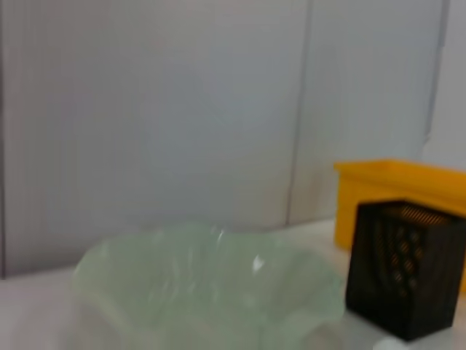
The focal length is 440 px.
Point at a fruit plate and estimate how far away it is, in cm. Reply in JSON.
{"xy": [204, 291], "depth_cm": 43.6}
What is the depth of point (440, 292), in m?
0.39
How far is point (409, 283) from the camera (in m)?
0.37
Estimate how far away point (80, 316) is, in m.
0.38
